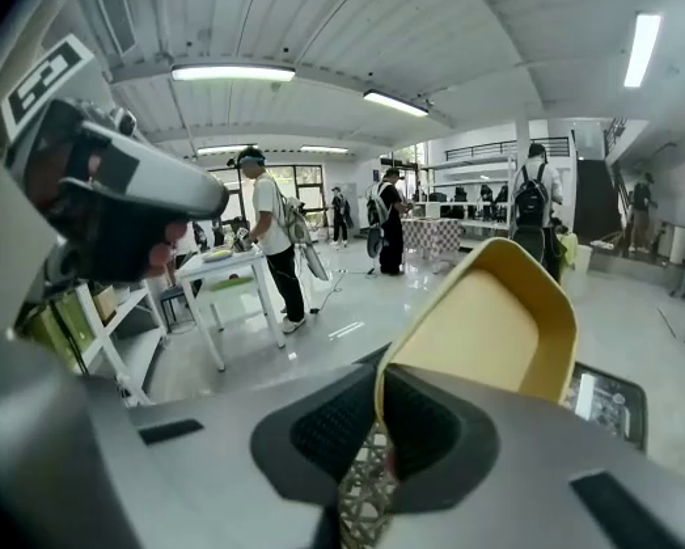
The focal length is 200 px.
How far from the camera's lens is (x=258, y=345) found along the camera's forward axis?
167.8cm

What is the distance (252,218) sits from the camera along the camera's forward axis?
216.89 inches

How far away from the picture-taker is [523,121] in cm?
201.5

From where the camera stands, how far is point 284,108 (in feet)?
9.133

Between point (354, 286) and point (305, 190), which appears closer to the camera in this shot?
point (354, 286)

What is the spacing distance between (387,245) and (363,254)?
1.682 metres

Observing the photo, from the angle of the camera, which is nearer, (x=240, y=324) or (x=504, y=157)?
(x=240, y=324)

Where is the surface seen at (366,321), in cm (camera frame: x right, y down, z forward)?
(21.4, 44.4, 181.5)

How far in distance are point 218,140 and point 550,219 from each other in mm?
5739

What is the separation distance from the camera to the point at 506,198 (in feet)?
8.102

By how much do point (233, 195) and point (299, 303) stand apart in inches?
195.15

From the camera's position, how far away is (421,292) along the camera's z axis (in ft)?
7.172

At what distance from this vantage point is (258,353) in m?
1.573

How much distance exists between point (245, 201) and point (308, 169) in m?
2.012

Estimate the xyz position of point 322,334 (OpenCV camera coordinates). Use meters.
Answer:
(-0.180, 0.530, 1.724)

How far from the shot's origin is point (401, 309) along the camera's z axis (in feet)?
6.259

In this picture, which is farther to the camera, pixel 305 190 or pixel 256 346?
pixel 305 190
